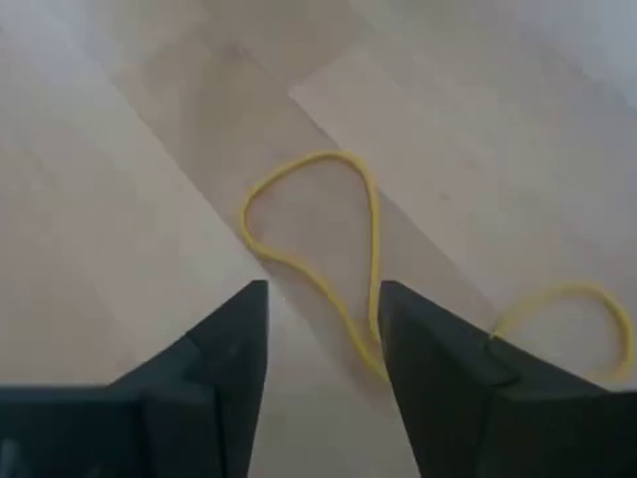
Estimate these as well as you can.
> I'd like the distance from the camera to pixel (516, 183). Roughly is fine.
15 centimeters
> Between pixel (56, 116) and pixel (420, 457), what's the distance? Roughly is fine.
16 centimeters
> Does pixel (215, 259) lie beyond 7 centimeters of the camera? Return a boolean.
True
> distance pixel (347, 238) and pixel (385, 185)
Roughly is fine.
2 centimeters
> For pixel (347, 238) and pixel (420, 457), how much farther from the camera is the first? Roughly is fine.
5 centimeters
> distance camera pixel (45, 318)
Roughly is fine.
12 centimeters
